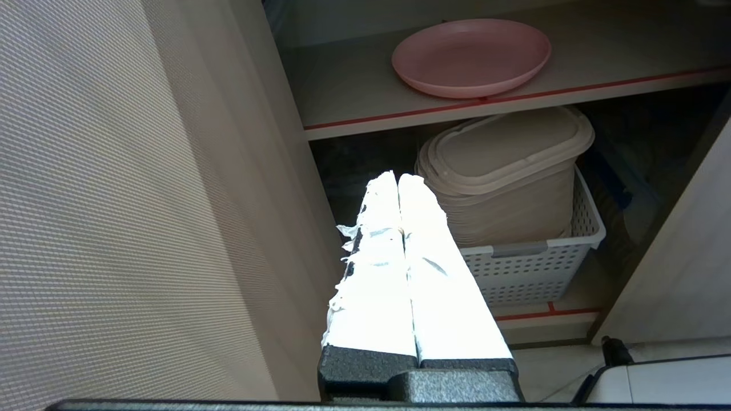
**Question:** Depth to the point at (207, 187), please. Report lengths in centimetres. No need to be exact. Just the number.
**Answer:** 23

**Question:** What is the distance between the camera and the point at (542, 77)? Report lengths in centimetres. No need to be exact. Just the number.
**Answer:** 45

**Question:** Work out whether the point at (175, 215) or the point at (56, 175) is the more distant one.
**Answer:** point at (175, 215)

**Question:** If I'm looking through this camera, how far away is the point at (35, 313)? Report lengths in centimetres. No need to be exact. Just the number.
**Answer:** 13

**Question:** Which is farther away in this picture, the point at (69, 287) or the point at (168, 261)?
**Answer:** point at (168, 261)

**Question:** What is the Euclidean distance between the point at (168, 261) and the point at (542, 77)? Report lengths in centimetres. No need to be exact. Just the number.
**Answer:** 45

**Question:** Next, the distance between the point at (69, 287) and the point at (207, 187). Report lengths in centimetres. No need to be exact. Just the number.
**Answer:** 10

